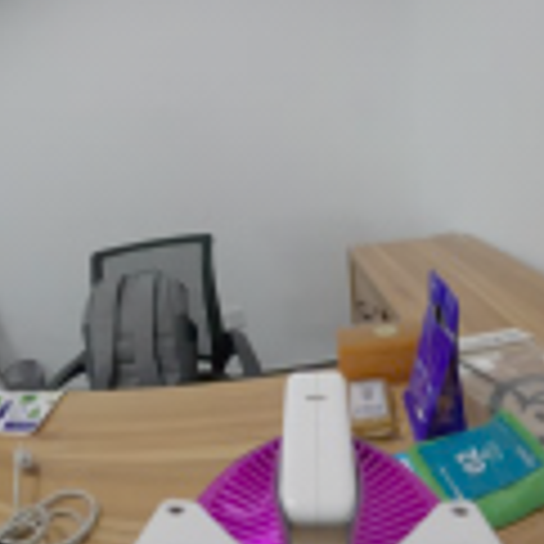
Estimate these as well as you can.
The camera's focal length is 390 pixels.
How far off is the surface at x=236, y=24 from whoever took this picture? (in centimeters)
139.5 centimeters
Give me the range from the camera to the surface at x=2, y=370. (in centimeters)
178.8 centimeters
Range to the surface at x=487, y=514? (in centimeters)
27.8 centimeters
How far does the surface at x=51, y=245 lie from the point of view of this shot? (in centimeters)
162.6 centimeters
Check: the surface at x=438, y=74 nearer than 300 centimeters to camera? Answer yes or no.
yes
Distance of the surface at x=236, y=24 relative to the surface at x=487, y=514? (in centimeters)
172.2 centimeters
